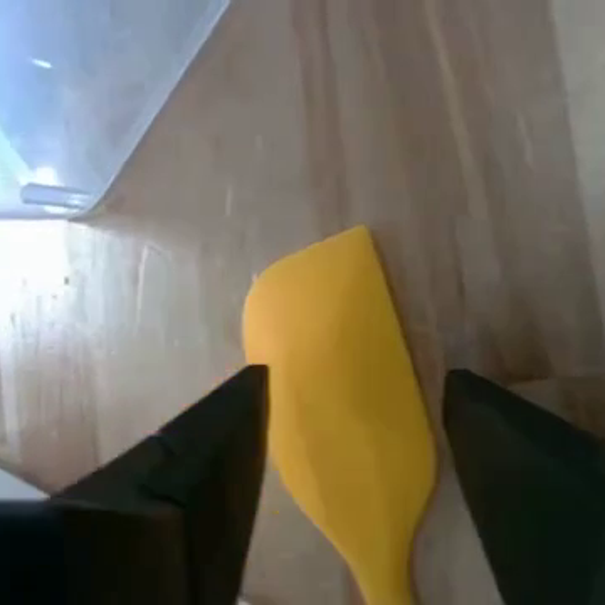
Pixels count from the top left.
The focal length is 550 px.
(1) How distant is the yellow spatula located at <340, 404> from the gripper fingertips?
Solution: 1.2 cm
